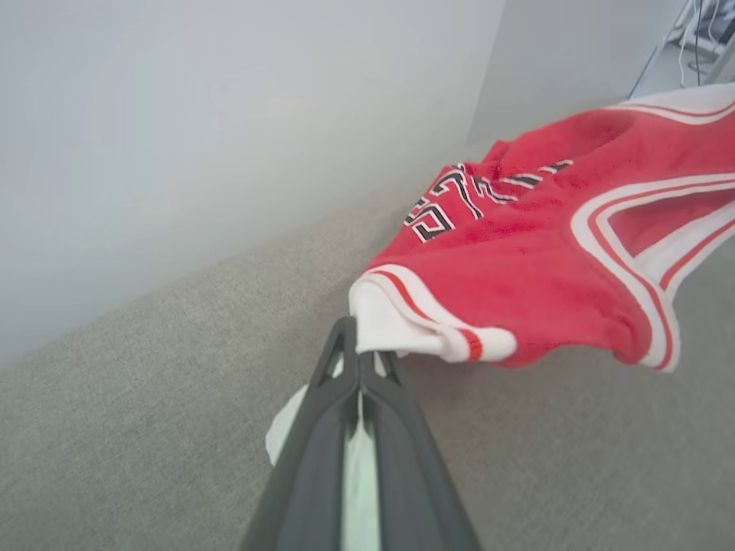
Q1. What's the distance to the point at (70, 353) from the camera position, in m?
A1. 0.242 m

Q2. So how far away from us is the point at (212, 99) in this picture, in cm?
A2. 36.7 cm

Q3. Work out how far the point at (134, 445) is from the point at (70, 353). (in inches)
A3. 3.6 in

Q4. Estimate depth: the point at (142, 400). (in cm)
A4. 21.8 cm

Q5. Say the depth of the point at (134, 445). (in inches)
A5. 7.8 in

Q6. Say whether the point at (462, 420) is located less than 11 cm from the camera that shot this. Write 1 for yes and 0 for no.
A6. 0

